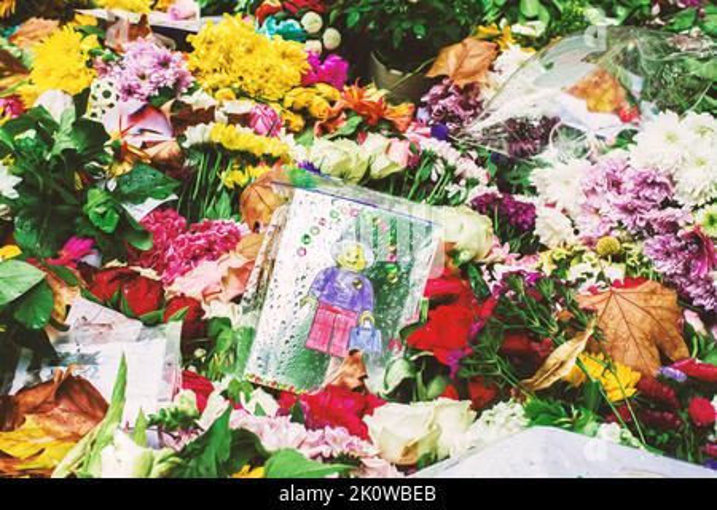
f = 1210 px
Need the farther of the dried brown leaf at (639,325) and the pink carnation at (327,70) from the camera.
My answer is the pink carnation.

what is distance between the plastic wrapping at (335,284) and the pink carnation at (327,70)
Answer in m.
The distance is about 0.54 m.

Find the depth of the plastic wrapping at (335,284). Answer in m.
Maybe 1.45 m.

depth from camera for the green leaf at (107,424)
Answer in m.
The depth is 1.17 m.

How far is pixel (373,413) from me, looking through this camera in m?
About 1.31 m.

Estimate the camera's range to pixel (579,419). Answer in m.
Close to 1.27 m.

